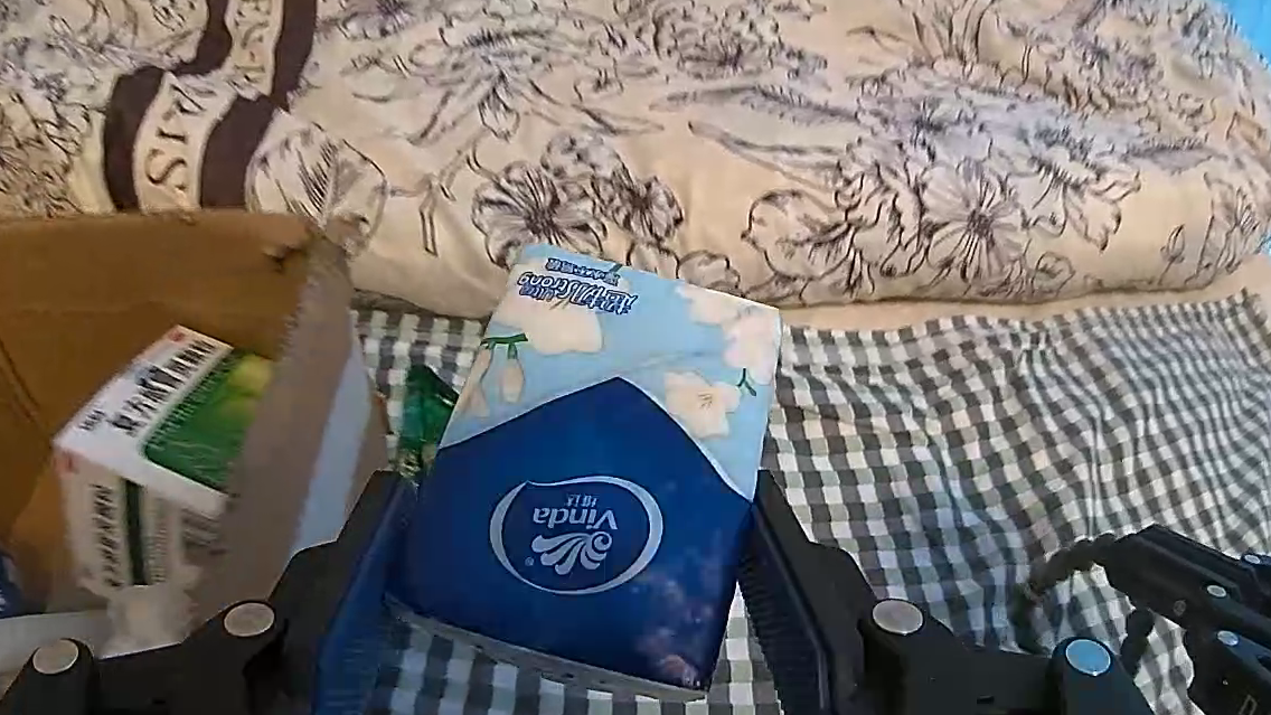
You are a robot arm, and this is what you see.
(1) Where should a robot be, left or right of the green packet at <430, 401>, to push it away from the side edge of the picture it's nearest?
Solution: Left.
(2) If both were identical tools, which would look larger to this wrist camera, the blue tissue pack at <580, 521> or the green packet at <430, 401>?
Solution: The blue tissue pack.
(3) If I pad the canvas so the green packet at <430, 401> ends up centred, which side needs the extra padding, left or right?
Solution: Left.
